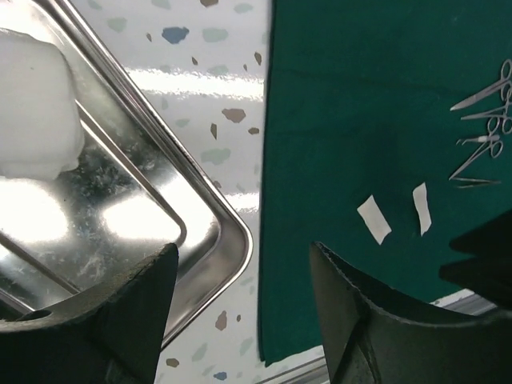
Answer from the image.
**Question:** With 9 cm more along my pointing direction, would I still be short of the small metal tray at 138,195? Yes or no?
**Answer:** no

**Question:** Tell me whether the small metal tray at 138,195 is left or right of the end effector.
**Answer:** left

